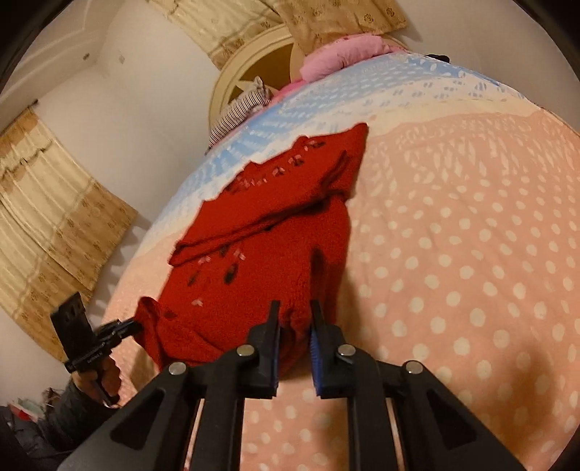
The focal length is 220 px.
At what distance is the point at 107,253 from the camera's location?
4.318 ft

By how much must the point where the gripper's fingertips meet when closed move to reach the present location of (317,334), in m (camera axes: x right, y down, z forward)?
(0.009, -0.002, -0.041)

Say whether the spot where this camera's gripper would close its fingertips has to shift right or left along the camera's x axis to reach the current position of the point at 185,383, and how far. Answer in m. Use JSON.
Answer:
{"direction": "left", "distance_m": 0.037}

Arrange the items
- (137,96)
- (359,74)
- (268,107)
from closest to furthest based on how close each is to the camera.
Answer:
(359,74)
(268,107)
(137,96)

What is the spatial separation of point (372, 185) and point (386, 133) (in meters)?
0.111

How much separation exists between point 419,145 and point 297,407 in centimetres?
26.2

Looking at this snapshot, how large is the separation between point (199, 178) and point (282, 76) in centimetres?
107.9

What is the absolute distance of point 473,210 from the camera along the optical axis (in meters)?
0.120

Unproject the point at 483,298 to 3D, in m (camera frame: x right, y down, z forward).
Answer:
(0.103, 0.026, 0.086)

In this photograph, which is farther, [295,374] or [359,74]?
[359,74]

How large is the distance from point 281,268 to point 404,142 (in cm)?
19.7

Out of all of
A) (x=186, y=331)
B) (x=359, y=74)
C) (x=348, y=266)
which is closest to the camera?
(x=348, y=266)

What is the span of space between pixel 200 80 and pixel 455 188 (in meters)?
2.032

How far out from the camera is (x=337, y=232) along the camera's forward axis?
0.604 ft

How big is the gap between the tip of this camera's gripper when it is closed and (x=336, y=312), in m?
0.032

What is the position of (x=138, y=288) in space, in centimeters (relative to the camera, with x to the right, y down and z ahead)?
(-41.8, 10.4, 49.6)

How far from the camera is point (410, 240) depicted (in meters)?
0.141

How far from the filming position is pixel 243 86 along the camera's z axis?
1355mm

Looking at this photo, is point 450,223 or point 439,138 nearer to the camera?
point 450,223

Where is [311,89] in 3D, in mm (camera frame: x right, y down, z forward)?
(80, -686, 776)

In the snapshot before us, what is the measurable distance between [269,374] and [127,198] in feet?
6.839

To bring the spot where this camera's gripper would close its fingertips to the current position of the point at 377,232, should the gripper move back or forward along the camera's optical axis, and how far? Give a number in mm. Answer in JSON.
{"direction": "forward", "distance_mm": 34}

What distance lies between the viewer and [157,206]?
173.8 centimetres

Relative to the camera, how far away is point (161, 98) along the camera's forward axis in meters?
1.488

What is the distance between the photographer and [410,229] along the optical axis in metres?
0.146

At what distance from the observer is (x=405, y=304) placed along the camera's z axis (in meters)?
0.117

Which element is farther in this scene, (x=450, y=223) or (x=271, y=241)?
(x=271, y=241)
